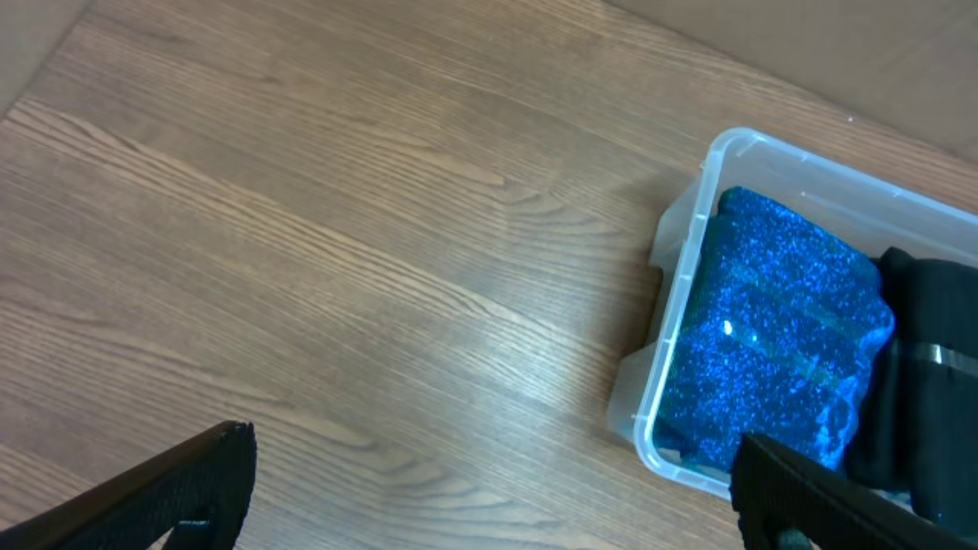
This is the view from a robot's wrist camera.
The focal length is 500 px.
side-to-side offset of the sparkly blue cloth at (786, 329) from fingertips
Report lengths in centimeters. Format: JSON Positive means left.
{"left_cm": -22.1}

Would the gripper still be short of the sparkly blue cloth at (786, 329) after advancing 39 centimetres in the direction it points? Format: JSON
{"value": false}

